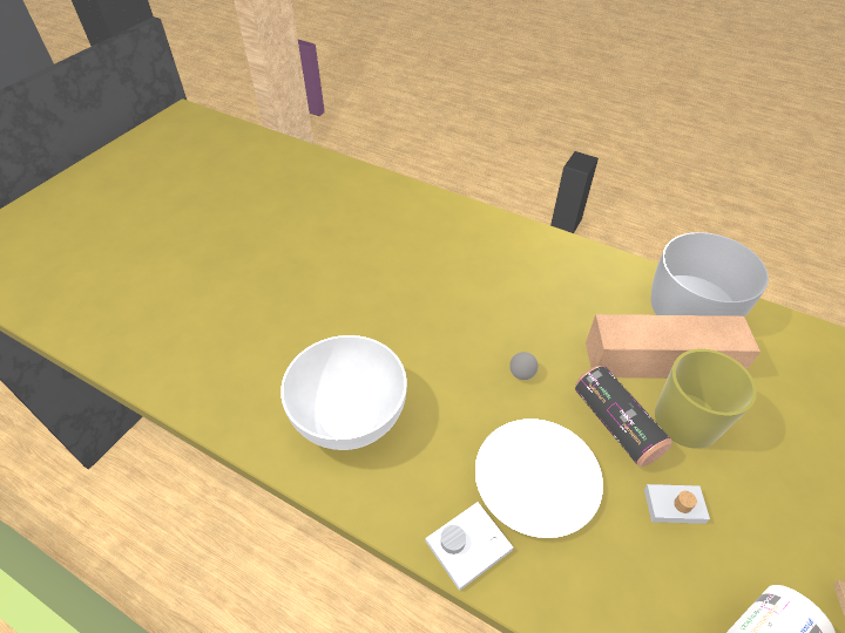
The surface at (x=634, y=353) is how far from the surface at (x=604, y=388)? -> ~7.2cm.
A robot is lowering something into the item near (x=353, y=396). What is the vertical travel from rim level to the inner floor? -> ~7.3cm.
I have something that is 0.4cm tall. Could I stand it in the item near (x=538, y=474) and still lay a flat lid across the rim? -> Yes.
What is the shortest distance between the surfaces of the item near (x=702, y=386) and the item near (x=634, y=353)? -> ~2.0cm.
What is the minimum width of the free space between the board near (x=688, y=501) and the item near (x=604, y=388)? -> ~2.4cm.
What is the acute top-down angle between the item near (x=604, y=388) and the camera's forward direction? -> ~28 degrees.
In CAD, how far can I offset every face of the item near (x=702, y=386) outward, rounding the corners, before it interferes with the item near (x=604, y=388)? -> ~1.9cm.
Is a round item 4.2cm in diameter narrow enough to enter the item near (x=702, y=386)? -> Yes.
